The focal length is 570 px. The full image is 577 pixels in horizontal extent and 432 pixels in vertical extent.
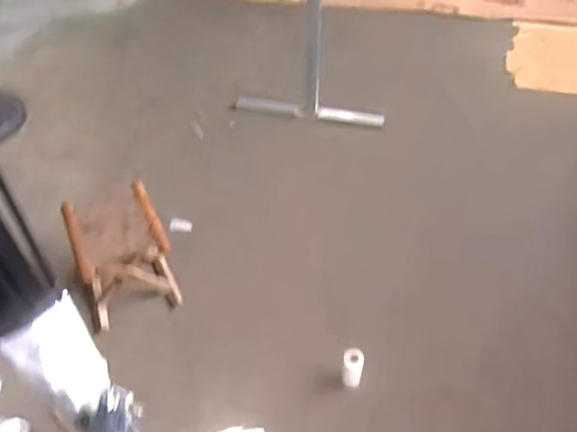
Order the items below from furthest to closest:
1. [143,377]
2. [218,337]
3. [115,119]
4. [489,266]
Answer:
[115,119] → [489,266] → [218,337] → [143,377]

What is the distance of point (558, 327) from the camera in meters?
1.720

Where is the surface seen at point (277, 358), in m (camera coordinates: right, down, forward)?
(-0.033, 0.419, 1.673)

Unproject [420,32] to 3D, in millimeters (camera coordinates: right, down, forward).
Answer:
(579, -809, 2530)

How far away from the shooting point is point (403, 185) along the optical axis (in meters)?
2.090

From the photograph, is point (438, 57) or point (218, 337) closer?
point (218, 337)

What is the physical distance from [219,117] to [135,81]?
1.239ft

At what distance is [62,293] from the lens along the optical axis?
1.989 feet

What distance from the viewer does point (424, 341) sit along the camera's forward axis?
1.763 metres

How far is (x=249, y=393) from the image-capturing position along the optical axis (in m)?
1.583

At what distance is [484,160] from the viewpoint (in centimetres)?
210.8

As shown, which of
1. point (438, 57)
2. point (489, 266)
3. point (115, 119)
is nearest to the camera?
point (489, 266)

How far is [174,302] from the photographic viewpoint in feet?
5.348

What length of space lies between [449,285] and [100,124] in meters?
1.431

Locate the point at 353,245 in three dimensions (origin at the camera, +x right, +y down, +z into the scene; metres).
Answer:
(0.221, 0.102, 1.963)

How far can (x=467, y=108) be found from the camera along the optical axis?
228.9 centimetres

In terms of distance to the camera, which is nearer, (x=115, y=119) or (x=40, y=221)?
(x=40, y=221)

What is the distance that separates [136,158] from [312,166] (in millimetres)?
653

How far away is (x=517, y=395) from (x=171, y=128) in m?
1.507

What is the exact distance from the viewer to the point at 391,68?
2.320 meters

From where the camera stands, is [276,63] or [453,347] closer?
[453,347]

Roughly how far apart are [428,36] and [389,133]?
0.634 meters

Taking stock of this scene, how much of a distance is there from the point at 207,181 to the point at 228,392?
31.62 inches
